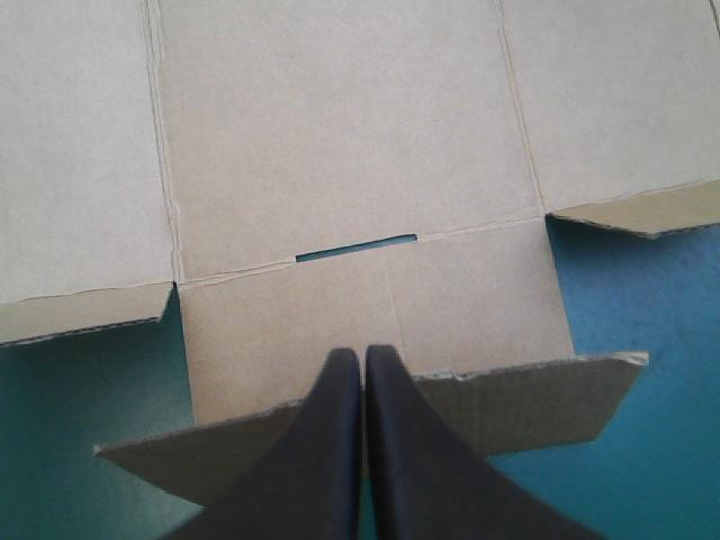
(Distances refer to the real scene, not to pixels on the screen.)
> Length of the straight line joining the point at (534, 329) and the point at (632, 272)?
5.2 centimeters
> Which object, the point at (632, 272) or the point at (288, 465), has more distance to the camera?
The point at (632, 272)
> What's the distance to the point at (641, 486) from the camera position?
24.5 centimeters
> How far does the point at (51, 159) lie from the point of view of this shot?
28.6 centimeters
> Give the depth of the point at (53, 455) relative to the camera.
26.8 centimeters
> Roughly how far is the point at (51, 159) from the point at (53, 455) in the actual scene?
14.5 centimeters
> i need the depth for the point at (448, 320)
26.1 centimeters
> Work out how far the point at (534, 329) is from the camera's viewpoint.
25.7 centimeters
